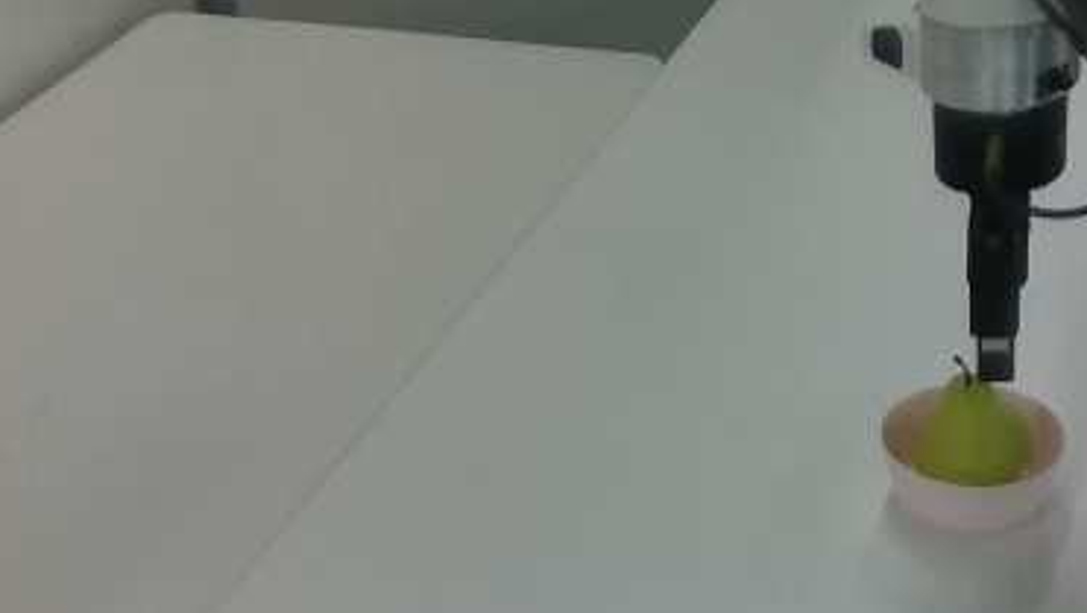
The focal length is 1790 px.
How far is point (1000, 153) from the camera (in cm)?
98.5
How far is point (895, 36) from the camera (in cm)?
100.9
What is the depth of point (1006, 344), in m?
1.03
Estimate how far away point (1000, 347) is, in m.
1.03
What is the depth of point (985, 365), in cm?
104.3
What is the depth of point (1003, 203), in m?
1.00
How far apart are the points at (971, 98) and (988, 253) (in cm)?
8.5
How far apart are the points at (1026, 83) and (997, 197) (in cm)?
7.1
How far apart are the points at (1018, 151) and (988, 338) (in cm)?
11.1
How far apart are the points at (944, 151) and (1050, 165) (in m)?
0.06
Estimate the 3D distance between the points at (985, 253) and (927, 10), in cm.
13.6
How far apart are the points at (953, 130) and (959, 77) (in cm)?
3.7
